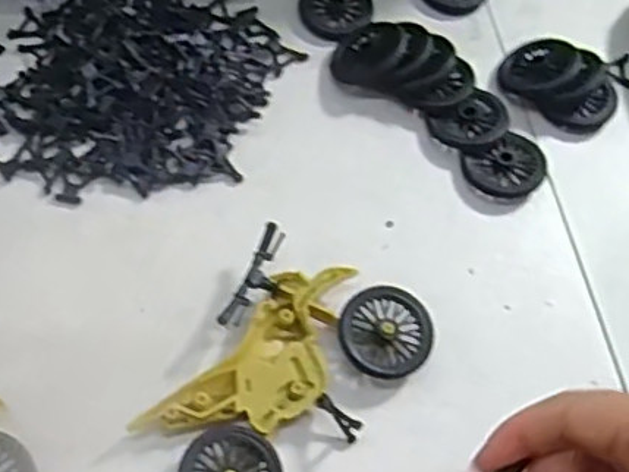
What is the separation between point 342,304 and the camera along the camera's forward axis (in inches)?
13.03

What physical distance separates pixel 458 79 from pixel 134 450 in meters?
0.22

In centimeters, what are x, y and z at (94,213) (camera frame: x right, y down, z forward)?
(-9.6, -1.0, 35.2)

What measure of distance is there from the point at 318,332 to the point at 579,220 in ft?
0.43

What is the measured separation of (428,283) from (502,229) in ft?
0.15

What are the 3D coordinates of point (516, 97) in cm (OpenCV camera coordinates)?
(9.8, -6.8, 40.6)

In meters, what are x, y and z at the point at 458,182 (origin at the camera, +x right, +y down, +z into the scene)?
(0.065, -0.024, 0.377)

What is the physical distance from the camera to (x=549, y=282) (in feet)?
1.17

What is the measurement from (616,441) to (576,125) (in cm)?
19.5

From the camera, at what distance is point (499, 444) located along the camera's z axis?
27.2 centimetres

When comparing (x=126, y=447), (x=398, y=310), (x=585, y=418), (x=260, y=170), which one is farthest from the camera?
(x=260, y=170)

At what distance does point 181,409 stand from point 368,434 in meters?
0.07

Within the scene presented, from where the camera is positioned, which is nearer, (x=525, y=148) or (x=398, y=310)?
(x=398, y=310)

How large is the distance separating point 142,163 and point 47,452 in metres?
0.13

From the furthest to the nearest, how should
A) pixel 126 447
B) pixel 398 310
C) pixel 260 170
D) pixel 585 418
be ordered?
pixel 260 170, pixel 398 310, pixel 126 447, pixel 585 418

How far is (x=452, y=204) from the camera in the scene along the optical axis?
1.220 ft

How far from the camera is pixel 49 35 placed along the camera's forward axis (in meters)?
0.39

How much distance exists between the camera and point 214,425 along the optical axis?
0.999 ft

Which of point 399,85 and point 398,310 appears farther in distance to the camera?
point 399,85

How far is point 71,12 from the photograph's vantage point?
15.68 inches

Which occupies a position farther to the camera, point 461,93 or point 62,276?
point 461,93

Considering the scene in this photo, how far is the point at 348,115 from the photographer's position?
1.278ft

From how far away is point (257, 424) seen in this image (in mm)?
310
